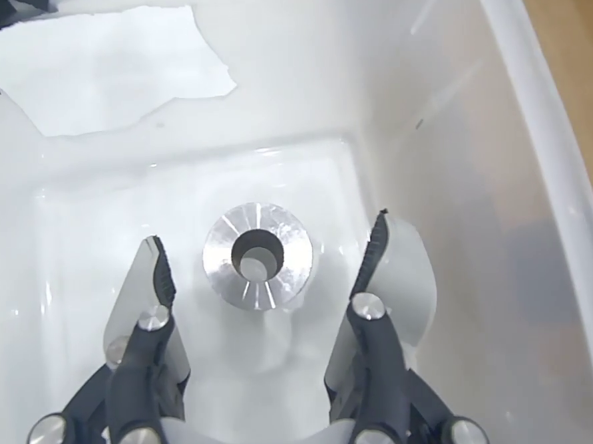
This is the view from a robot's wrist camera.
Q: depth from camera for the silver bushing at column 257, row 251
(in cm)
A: 11.6 cm
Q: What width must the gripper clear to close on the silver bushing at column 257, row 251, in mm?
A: 37 mm
